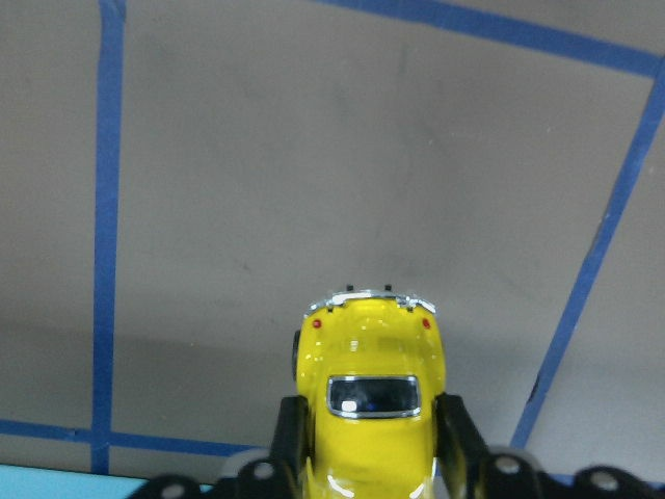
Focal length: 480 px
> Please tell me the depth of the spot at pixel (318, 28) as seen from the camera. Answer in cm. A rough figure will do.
Roughly 20 cm.
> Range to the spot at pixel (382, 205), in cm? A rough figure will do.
Roughly 23 cm.
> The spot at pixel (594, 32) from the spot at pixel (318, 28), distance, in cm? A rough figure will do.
Roughly 12 cm.
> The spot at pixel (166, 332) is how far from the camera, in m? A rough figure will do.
Roughly 0.25 m.
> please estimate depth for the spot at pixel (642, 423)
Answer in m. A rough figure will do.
Roughly 0.29 m.
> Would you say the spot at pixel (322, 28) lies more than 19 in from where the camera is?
No.
